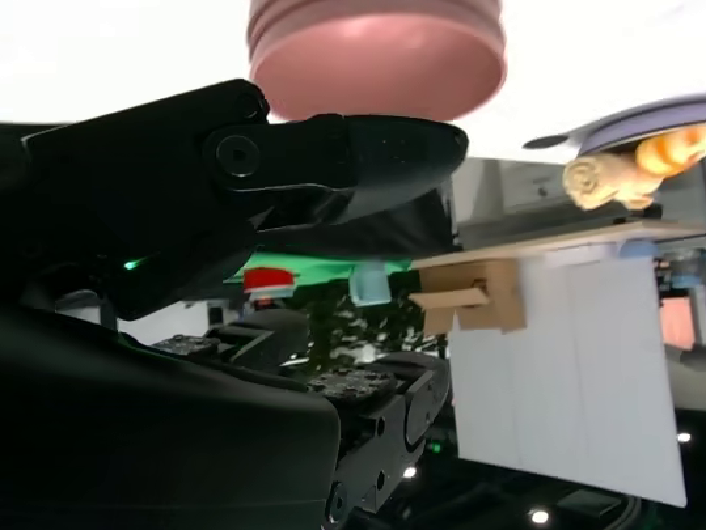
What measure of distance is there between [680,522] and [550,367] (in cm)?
211.3

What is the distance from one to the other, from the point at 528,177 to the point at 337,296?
1922mm

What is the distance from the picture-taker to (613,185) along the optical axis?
60.7 cm

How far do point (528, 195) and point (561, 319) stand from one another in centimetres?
59.3

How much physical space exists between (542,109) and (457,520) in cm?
396.2

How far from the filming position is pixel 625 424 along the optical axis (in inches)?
79.23

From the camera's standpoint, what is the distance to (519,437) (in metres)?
2.377

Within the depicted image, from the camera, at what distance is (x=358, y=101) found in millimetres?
315

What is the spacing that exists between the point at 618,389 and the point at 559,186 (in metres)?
0.855

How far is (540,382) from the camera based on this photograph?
7.447 feet

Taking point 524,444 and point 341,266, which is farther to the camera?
point 524,444

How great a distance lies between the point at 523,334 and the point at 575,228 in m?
0.717

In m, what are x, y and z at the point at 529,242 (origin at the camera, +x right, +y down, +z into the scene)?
(0.622, -0.078, 1.819)

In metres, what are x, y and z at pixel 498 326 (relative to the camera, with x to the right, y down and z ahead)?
(0.627, 0.266, 2.228)

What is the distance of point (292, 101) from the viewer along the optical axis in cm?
29.4

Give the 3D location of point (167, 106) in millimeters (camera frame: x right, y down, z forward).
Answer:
(-33, -28, 91)

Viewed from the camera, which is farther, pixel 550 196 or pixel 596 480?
pixel 596 480

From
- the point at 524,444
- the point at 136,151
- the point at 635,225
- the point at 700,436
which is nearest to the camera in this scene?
the point at 136,151

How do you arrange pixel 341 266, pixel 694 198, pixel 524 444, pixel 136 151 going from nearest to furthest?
pixel 136 151
pixel 341 266
pixel 694 198
pixel 524 444

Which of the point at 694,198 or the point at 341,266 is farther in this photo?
the point at 694,198

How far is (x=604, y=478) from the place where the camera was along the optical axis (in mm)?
2088

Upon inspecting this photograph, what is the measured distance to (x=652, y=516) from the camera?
3149 millimetres

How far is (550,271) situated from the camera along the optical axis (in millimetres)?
2180
